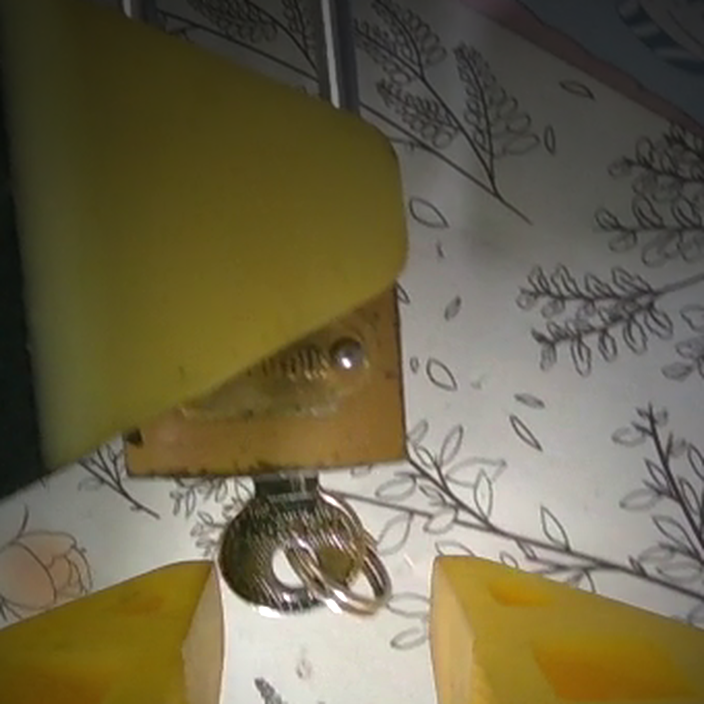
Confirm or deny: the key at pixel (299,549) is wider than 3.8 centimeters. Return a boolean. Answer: false
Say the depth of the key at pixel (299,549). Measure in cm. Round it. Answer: 9
